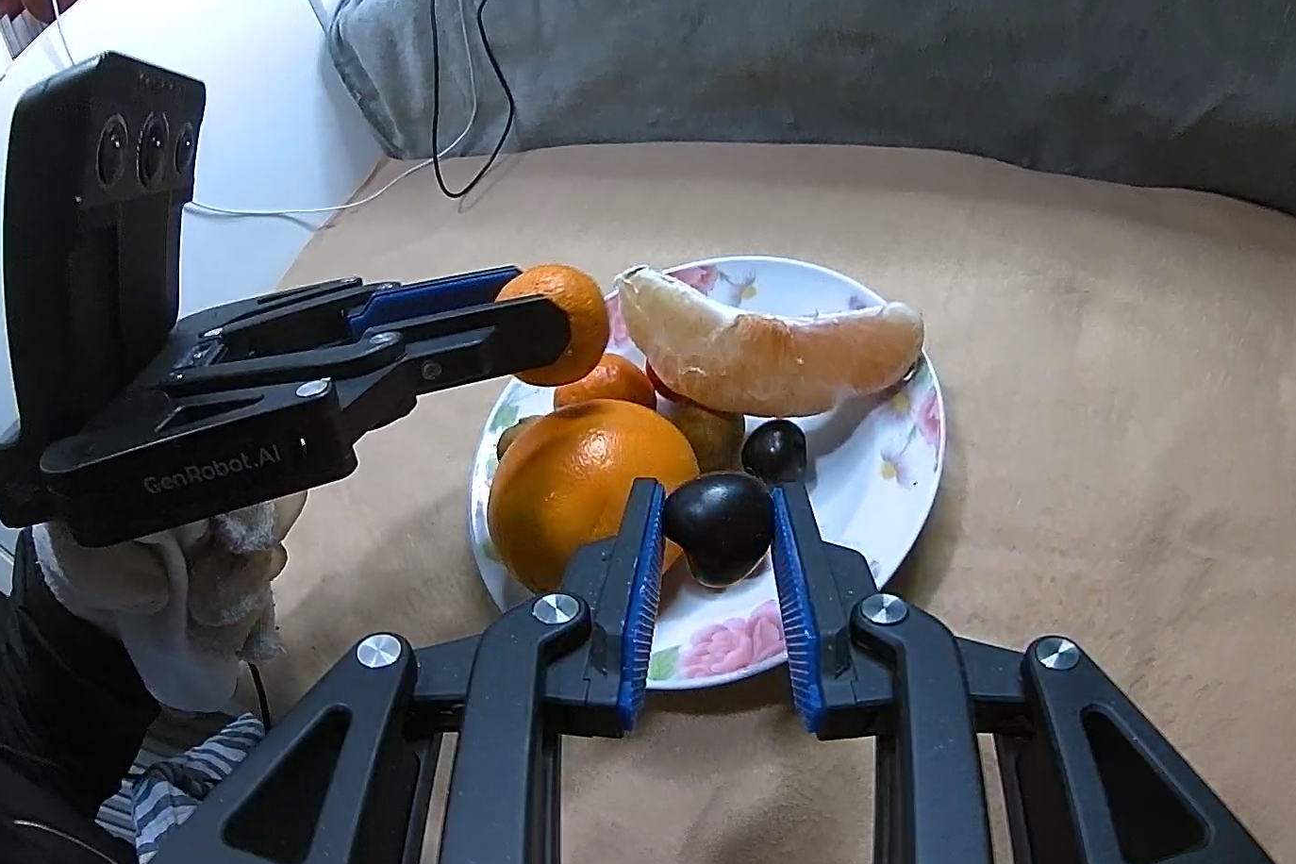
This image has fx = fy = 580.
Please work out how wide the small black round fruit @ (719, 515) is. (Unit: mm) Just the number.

21

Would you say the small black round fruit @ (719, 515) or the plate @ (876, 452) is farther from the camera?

plate

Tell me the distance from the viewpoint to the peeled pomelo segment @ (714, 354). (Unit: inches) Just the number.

8

